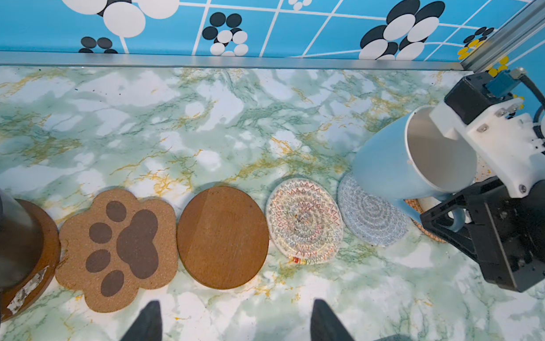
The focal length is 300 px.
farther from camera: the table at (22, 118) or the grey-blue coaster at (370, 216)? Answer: grey-blue coaster
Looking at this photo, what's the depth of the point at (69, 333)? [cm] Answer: 26.9
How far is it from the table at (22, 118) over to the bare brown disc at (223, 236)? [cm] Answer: 27.8
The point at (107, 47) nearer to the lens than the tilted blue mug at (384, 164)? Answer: nope
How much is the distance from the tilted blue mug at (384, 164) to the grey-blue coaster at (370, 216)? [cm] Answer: 12.5
